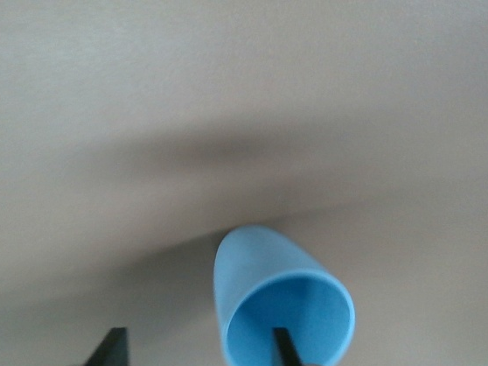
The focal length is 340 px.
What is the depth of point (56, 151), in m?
0.238
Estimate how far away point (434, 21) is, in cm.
24.7
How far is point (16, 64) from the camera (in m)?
0.215
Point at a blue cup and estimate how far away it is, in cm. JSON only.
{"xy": [314, 299], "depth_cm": 24.2}
